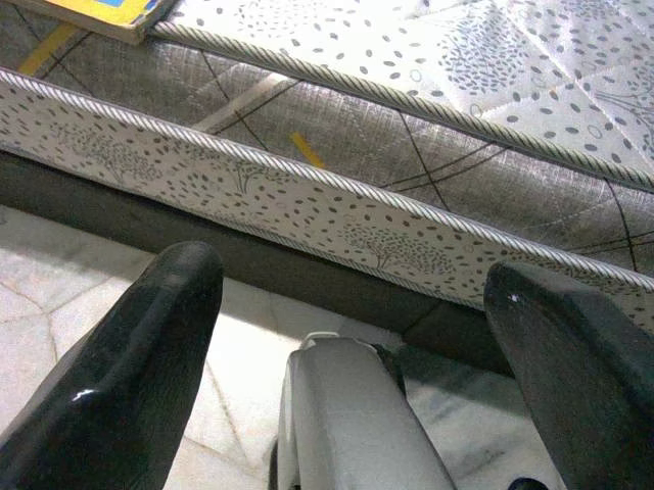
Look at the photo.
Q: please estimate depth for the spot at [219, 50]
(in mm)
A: 282 mm
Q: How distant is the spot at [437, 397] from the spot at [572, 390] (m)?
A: 0.583 m
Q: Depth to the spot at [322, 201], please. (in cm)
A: 34.7 cm
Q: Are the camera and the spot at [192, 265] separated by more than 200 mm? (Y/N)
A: N
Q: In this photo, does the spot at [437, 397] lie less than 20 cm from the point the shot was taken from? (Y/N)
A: N
